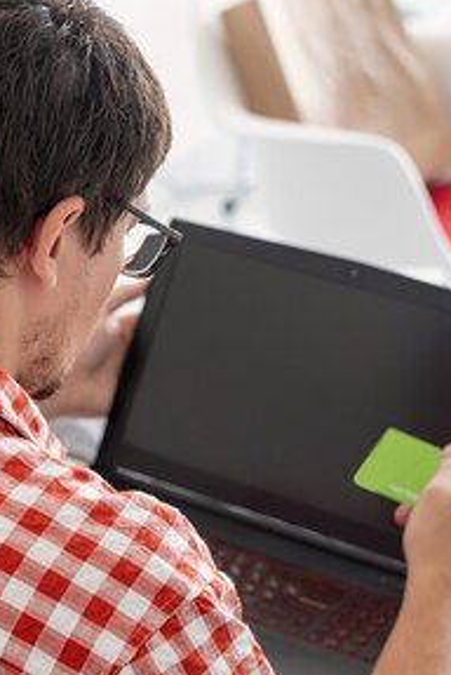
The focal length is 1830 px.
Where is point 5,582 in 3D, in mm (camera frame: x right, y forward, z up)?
(-131, 1089, -146)

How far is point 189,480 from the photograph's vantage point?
1895 mm

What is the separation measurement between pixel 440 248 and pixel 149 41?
1134 millimetres

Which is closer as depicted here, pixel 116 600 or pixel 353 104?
pixel 116 600

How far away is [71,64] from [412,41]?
8.53 ft

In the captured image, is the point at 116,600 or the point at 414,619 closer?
the point at 116,600

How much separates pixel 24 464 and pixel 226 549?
74 centimetres

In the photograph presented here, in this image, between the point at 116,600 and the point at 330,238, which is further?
the point at 330,238

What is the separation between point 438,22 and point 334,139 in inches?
31.9

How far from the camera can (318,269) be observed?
1.88 m

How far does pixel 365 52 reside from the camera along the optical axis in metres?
3.63

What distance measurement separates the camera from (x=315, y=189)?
10.9ft

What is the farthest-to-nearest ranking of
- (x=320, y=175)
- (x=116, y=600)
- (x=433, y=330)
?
(x=320, y=175)
(x=433, y=330)
(x=116, y=600)

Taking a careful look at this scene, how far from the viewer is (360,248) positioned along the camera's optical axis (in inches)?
130

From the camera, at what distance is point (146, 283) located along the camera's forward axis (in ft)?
6.40

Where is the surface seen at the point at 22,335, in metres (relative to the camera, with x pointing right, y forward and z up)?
(-0.14, 1.23, 0.00)

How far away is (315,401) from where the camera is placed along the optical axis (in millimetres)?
1855

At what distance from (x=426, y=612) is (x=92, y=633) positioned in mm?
457

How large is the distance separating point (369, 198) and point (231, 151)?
1.41 meters

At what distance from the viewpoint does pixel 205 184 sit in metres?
4.54

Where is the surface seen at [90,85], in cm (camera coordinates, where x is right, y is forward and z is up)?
(-9, 120, 16)

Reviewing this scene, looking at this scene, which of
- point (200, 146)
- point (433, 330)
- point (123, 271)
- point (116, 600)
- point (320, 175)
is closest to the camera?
point (116, 600)

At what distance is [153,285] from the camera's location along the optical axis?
1927mm
